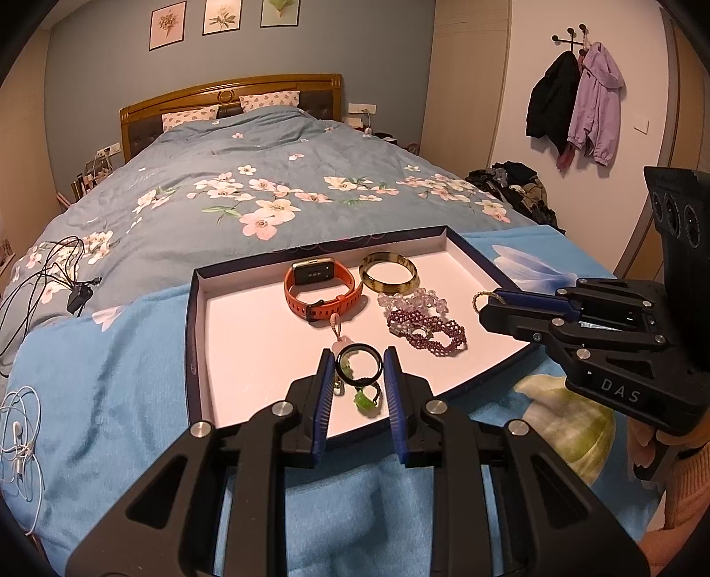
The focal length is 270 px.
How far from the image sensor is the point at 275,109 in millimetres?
1495

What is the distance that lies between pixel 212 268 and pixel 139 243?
0.319 meters

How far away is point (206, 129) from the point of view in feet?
4.364

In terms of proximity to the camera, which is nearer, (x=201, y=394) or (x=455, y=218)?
(x=201, y=394)

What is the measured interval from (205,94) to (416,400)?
2246 mm

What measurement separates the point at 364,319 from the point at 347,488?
0.468 ft

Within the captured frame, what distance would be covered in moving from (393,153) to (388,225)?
2.395ft

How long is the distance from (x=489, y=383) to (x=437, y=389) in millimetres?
48

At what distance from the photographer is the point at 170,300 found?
0.776 feet

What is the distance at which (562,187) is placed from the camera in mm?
1225

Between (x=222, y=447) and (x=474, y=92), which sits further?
(x=474, y=92)

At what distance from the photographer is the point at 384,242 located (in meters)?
0.305

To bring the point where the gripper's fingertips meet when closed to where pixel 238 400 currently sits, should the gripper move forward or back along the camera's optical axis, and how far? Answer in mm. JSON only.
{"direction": "forward", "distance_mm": 40}

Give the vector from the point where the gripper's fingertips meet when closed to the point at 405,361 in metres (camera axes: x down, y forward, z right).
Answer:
(0.025, 0.079, 0.038)

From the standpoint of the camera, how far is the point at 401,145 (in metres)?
2.366

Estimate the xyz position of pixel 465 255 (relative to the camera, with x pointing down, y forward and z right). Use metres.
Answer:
(-0.037, 0.310, 0.129)

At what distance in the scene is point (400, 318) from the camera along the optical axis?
233 mm

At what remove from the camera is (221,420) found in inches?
6.14

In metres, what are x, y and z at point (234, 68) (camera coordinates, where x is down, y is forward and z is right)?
(-1.642, 1.397, -0.927)

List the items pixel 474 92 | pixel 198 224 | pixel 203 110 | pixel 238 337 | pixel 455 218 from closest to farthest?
pixel 238 337
pixel 198 224
pixel 455 218
pixel 203 110
pixel 474 92

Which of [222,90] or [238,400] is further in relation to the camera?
[222,90]

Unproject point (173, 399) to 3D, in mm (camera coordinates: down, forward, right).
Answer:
(85, 159, -140)

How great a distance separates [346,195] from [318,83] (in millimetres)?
1695

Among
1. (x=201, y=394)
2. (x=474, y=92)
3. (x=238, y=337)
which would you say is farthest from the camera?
(x=474, y=92)

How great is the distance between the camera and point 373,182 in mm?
816

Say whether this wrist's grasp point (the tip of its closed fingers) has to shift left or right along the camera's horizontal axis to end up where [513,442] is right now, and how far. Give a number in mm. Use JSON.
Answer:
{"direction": "right", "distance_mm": 44}

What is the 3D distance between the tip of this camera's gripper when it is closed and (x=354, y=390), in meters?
0.069
